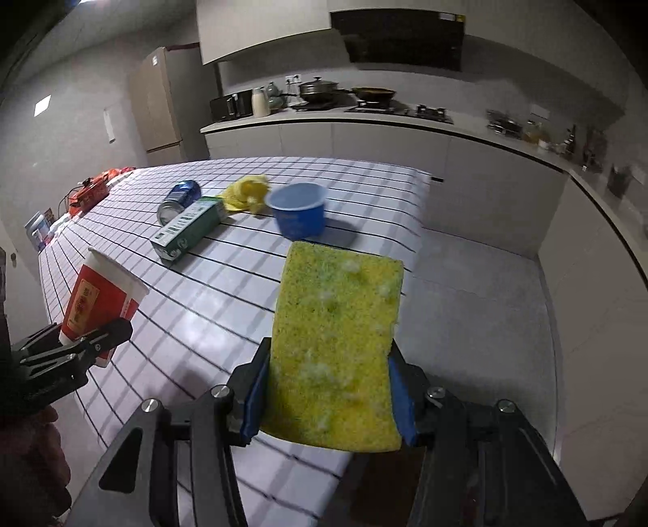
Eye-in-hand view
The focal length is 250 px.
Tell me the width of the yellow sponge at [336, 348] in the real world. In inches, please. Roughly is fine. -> 2
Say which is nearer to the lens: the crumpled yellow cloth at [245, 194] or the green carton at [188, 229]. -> green carton
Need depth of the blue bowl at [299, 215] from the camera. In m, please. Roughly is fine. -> 0.29
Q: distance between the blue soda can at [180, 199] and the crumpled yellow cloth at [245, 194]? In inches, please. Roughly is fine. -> 5
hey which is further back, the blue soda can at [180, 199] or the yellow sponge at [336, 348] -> blue soda can
